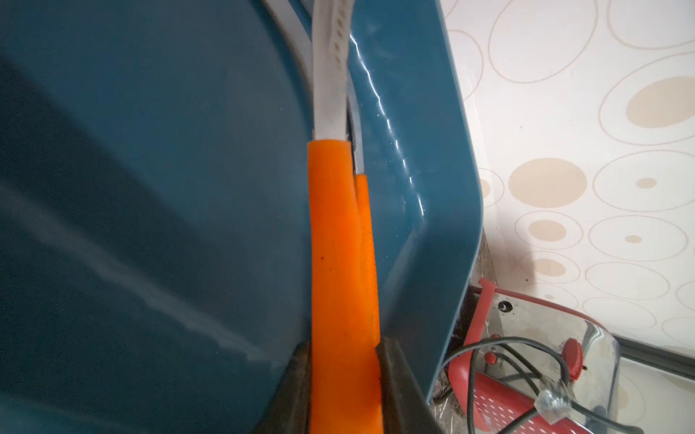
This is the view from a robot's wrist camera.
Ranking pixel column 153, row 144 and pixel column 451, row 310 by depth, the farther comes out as pixel column 451, row 310.
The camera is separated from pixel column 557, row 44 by 29 centimetres.
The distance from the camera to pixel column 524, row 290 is 63 centimetres.
